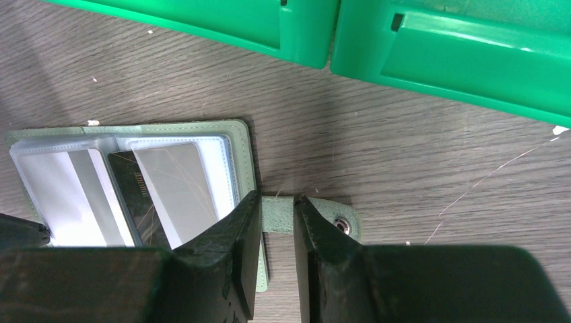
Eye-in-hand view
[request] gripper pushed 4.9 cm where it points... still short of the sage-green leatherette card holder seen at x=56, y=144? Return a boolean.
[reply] false
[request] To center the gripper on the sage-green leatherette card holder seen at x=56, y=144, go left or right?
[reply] left
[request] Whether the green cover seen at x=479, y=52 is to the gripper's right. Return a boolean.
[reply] true
